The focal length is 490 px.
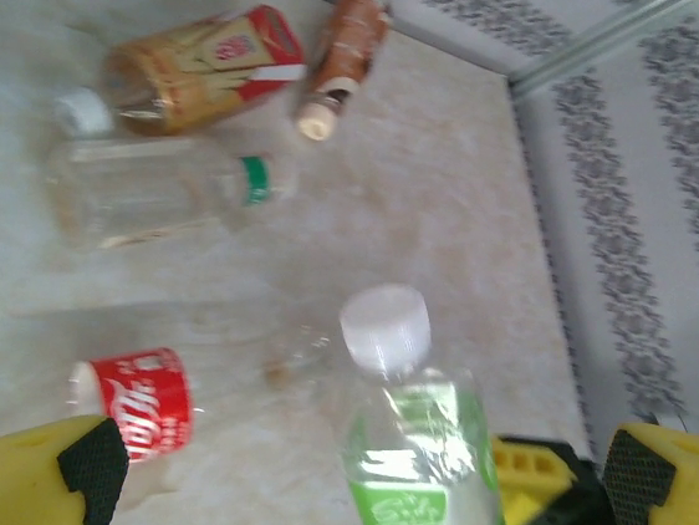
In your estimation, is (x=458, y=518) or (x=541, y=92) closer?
(x=458, y=518)

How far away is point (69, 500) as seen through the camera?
0.079 m

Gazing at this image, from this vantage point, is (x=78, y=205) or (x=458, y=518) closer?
(x=458, y=518)

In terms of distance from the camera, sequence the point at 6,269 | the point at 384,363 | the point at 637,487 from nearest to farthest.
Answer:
the point at 637,487 < the point at 384,363 < the point at 6,269

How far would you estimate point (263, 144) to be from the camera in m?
0.426

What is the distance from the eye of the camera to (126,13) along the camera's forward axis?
0.371 metres

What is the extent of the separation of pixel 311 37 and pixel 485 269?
332 millimetres

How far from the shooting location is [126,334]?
320 millimetres

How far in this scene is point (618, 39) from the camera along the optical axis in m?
0.690

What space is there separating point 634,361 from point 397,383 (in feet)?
2.152

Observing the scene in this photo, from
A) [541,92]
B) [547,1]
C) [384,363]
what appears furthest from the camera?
[541,92]

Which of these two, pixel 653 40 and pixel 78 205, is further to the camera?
pixel 653 40

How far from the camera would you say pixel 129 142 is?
30.8 centimetres

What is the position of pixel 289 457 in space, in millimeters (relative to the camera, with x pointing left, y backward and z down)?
(46, -374, 149)

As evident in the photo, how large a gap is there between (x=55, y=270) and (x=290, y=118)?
240 millimetres

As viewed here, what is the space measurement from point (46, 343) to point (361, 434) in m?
0.211

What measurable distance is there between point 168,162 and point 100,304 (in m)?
0.102

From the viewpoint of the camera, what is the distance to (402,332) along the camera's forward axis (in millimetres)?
174

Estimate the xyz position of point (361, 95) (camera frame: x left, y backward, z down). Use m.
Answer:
(-0.013, -0.525, -0.179)

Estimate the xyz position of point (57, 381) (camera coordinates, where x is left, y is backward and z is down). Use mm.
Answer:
(172, -290, 70)

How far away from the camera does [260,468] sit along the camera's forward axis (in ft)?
1.172

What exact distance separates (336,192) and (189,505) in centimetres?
28.8

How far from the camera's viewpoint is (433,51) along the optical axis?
25.20 inches
